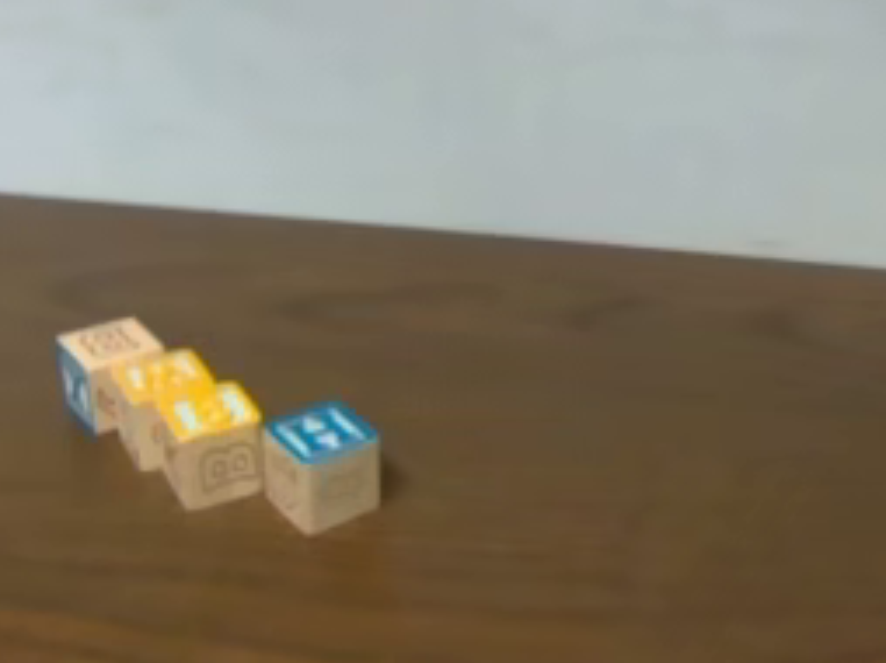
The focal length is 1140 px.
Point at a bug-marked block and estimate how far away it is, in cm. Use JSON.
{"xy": [322, 448], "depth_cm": 37.7}
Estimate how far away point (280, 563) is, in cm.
37.1
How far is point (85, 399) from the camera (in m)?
0.418
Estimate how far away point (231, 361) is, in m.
0.478
